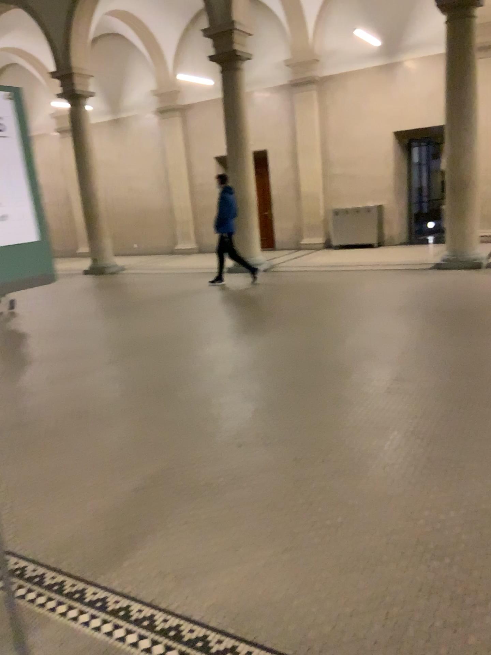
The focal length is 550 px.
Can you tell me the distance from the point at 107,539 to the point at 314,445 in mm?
1368

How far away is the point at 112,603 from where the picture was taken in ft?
7.22

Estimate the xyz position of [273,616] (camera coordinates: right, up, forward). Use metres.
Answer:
(0.11, -1.11, 2.05)

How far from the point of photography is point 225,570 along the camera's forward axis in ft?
7.64

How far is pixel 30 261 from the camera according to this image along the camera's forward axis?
1129 millimetres

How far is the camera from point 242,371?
4.86 metres

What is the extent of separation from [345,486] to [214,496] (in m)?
0.69

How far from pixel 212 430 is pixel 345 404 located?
99 cm

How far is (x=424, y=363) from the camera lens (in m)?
4.62

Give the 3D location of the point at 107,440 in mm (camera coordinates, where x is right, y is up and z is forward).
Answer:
(-937, -819, 3742)

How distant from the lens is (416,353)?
4895 millimetres

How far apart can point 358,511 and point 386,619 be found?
2.23 feet

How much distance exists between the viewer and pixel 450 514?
2.57m

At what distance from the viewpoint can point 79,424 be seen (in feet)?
13.3

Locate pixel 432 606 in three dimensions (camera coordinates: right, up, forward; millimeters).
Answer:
(702, -1069, 2045)

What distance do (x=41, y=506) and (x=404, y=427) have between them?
7.29 feet

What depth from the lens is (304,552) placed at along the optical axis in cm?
240
